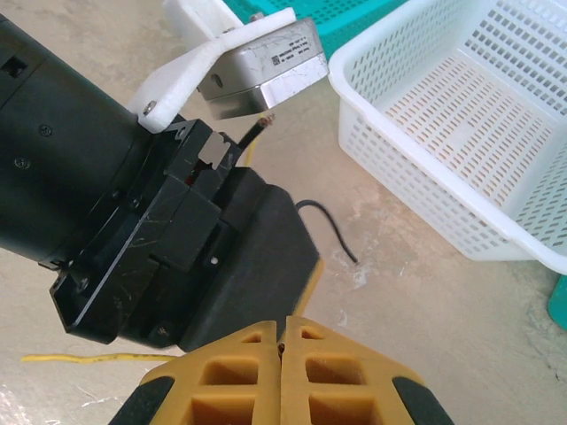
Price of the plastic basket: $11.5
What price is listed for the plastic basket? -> $11.5
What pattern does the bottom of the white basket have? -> It has rows of small holes forming a regular grid-like pattern.
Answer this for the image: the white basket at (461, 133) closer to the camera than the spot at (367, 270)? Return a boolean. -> false
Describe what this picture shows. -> A yellow gripper points toward a black robotic device with a silver camera-like box attached, beside a white plastic basket and some wires on a pale, worn surface.
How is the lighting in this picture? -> Bright and fairly even
